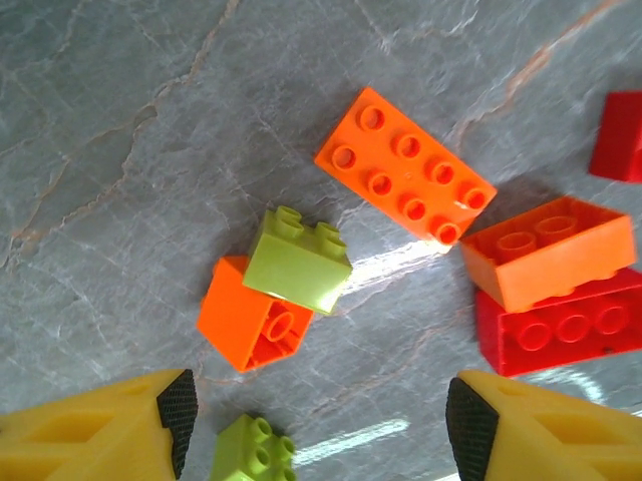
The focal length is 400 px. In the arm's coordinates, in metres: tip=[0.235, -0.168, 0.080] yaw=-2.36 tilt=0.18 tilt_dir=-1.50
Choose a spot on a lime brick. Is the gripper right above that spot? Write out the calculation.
Lime brick: pixel (298, 261)
Going straight down, the gripper lands at: (307, 309)
Offset right in the picture: about -0.003 m
Offset up in the picture: about 0.017 m
Picture right, in the arm's axes = (cos(yaw), sin(yaw)) = (cos(-2.36), sin(-2.36)) = (-0.710, -0.704)
Picture up, in the arm's axes = (-sin(yaw), cos(yaw)) = (0.704, -0.710)
Move = offset right * picture right + offset up * picture up = -0.003 * (-0.710, -0.704) + 0.017 * (0.704, -0.710) = (0.014, -0.010) m
New position = tip + move = (0.235, -0.168) + (0.014, -0.010) = (0.249, -0.178) m
Distance to move = sqrt(0.014^2 + (-0.010)^2) = 0.017 m
Lined up (within 0.02 m)? 0.017 < 0.02, so yes
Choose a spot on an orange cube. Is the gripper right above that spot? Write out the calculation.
Orange cube: pixel (246, 326)
Going straight down, the gripper lands at: (307, 309)
Offset right in the picture: about -0.021 m
Offset up in the picture: about -0.007 m
Picture right, in the arm's axes = (cos(yaw), sin(yaw)) = (cos(-2.36), sin(-2.36)) = (-0.710, -0.704)
Picture up, in the arm's axes = (-sin(yaw), cos(yaw)) = (0.704, -0.710)
Move = offset right * picture right + offset up * picture up = -0.021 * (-0.710, -0.704) + (-0.007) * (0.704, -0.710) = (0.010, 0.020) m
New position = tip + move = (0.235, -0.168) + (0.010, 0.020) = (0.245, -0.148) m
Distance to move = sqrt(0.010^2 + 0.020^2) = 0.022 m
Lined up (within 0.02 m)? 0.022 >= 0.02, so no
